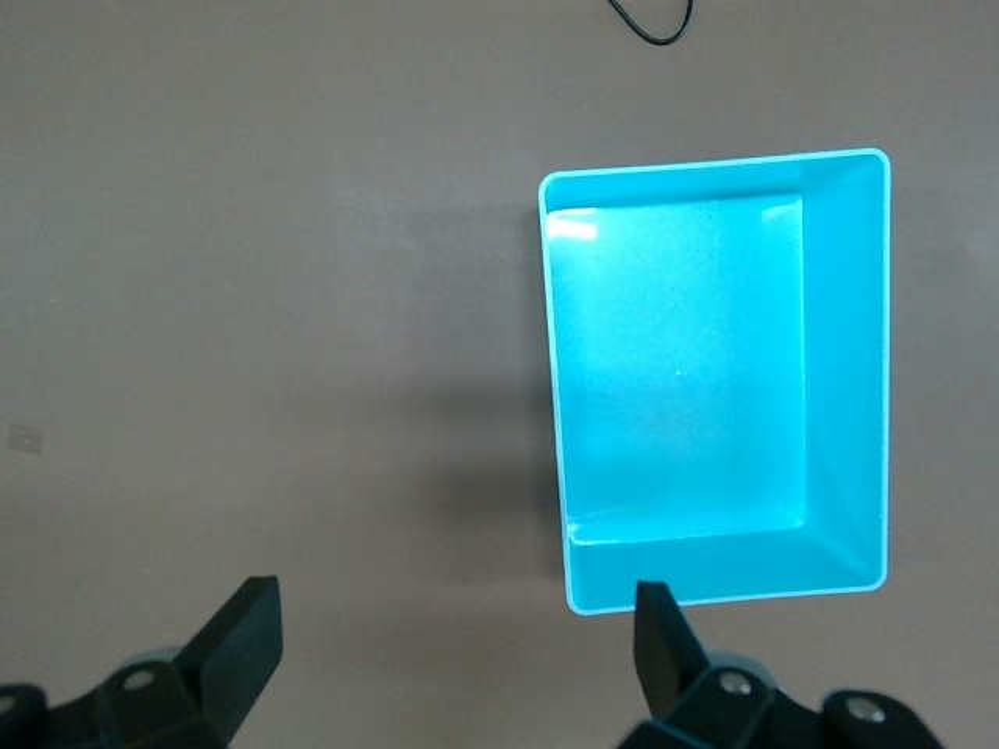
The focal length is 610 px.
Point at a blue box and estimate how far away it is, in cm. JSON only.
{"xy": [715, 289], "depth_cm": 51.8}
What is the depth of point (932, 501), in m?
0.54
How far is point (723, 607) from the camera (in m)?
0.55
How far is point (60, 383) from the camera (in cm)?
52.2
